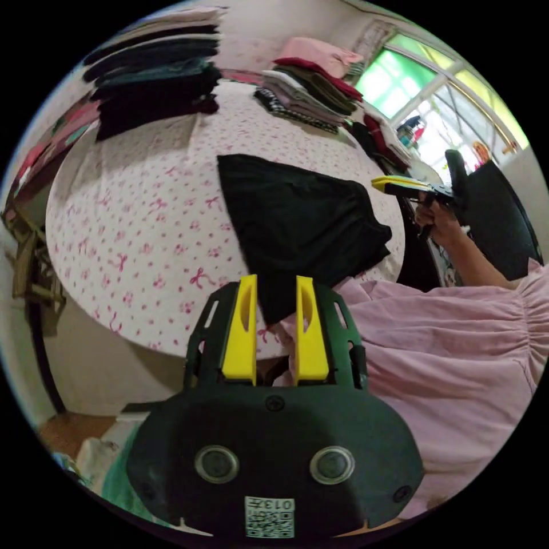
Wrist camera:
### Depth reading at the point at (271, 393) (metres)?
0.049 m

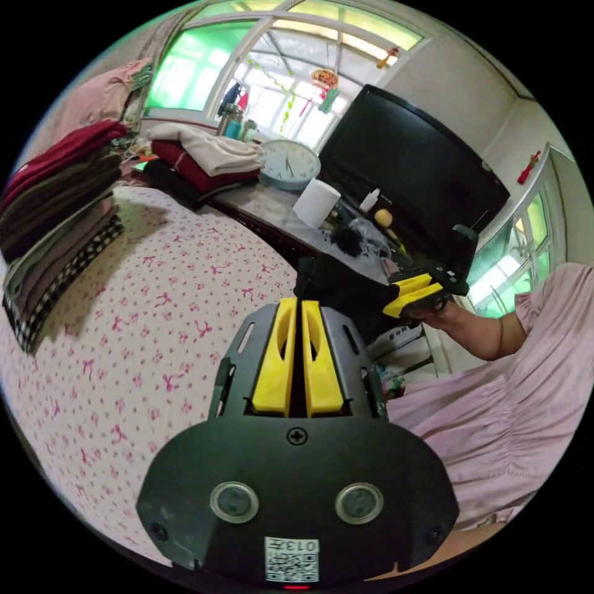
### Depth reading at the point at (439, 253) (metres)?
0.797 m

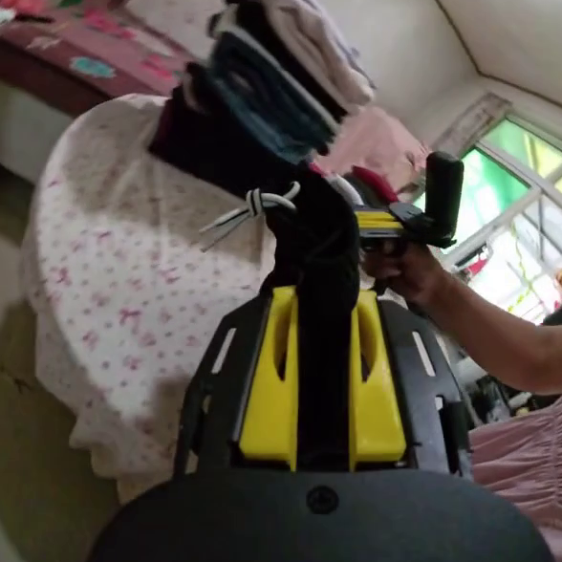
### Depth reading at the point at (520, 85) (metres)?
1.605 m

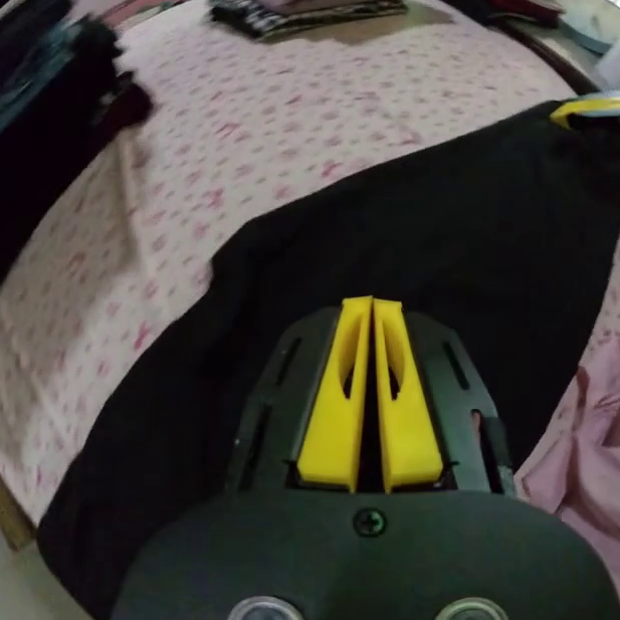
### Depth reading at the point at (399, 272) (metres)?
0.258 m

